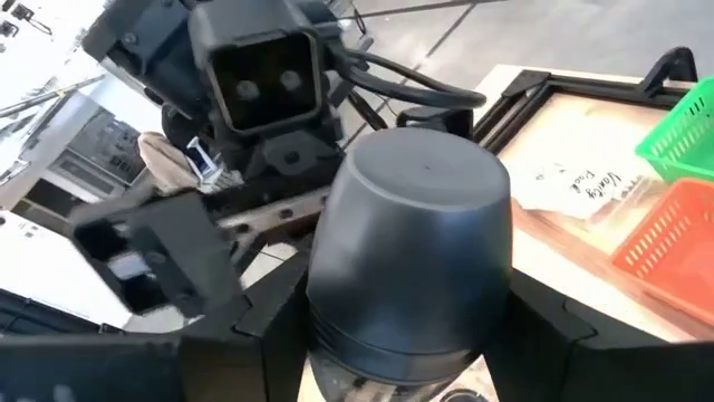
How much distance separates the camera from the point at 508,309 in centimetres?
7.9

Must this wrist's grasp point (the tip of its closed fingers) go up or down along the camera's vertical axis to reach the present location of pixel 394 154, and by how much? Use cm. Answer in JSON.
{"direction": "up", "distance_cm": 2.9}

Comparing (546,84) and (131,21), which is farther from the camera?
(546,84)

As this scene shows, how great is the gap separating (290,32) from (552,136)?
0.51m

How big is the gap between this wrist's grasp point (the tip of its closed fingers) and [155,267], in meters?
0.10

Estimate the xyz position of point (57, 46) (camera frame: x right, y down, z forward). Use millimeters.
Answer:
(-3095, -1610, 3712)

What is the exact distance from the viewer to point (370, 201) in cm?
7.1

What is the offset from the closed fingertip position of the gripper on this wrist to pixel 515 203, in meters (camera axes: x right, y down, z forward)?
(0.218, -0.016, 0.410)

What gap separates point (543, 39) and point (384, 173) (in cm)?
238.7

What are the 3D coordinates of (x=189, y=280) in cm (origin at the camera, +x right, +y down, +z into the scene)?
(-6.4, 3.0, 13.7)

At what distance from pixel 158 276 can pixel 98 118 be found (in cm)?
540.0

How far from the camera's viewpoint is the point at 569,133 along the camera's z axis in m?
0.52

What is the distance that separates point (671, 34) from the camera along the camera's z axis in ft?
4.90

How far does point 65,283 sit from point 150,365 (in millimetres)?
4053

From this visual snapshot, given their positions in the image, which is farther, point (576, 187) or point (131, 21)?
point (576, 187)

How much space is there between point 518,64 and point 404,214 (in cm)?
231.0

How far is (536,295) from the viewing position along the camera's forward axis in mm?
74

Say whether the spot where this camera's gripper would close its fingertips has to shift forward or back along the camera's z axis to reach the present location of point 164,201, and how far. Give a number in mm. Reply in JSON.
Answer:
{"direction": "forward", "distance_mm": 28}

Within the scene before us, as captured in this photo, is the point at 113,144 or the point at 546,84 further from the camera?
the point at 113,144

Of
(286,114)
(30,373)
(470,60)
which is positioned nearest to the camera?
(30,373)

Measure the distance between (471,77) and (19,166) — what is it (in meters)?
4.74

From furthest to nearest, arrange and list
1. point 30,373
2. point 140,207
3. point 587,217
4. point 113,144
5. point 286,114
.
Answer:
point 113,144
point 587,217
point 286,114
point 140,207
point 30,373

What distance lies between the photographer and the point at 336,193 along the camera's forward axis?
79 millimetres

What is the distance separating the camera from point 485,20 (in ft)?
8.45

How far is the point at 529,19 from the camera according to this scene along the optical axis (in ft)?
7.30

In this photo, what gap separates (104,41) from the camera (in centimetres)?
17.8

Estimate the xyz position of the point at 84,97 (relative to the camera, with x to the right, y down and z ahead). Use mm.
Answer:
(-3215, -1232, 4231)
